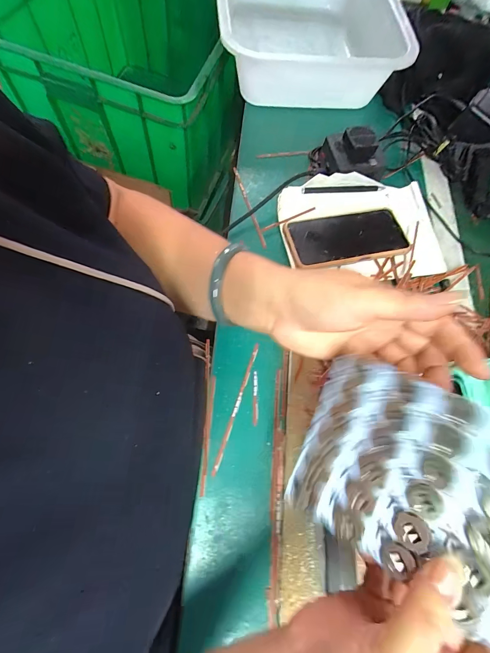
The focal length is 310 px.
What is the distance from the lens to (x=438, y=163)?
1.636 feet

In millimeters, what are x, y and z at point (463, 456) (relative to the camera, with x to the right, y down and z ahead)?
(122, 73, 172)

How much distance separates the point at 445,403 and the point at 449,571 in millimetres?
84

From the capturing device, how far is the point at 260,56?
1.399ft

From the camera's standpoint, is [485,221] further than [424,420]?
Yes

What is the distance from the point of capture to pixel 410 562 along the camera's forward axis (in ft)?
0.555

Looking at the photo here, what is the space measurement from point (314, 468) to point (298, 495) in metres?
0.021

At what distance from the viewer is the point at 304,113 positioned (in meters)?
0.543

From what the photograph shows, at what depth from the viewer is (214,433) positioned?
0.324m

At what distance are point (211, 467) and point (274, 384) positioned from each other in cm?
10.9

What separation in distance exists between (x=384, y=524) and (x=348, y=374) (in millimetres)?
89

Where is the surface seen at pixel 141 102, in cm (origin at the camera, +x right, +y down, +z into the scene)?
(-19.6, -42.2, 58.2)

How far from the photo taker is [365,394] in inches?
8.05

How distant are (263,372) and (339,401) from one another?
5.95 inches

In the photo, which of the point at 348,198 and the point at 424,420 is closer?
the point at 424,420

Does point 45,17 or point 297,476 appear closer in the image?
point 297,476

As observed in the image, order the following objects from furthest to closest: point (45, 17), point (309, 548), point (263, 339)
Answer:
point (45, 17)
point (263, 339)
point (309, 548)

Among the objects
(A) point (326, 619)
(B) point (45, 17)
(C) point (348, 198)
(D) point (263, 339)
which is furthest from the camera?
(B) point (45, 17)

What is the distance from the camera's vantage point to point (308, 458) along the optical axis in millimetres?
212

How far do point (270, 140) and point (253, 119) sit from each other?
0.060 metres

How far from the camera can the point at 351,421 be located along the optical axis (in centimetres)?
20.5

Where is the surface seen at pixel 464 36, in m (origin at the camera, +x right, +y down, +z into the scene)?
(0.393, -0.519, 0.552)

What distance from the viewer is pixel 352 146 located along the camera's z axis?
0.433 m
